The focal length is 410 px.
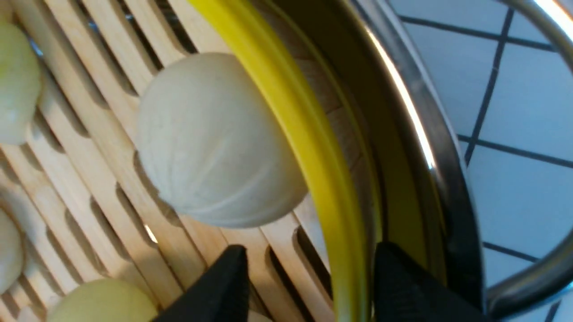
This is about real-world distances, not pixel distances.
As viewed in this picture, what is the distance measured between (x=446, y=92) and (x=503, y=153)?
0.099 ft

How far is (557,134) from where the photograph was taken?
0.144 metres

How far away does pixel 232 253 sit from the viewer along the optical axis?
0.109m

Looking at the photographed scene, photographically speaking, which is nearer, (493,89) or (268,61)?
(268,61)

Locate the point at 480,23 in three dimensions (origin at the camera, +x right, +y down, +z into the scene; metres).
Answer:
(0.066, -0.051, 0.145)

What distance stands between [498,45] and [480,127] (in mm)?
29

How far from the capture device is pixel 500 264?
0.155m

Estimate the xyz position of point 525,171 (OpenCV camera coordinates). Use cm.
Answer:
(8.3, 0.1, 14.8)

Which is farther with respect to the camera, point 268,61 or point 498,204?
point 498,204

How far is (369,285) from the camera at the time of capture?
97mm

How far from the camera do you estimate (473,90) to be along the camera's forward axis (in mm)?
149

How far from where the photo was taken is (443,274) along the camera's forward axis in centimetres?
10.4

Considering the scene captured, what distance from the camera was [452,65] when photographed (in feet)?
0.491

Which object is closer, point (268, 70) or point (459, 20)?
point (268, 70)

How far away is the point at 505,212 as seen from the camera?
5.98 inches

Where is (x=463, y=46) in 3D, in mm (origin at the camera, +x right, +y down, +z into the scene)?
(61, -44, 148)

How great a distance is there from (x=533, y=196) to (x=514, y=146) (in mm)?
20

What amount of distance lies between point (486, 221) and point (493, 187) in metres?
0.013

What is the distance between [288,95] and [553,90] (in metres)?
0.109

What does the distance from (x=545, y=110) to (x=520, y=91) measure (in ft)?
0.036

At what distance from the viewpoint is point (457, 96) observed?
0.494ft
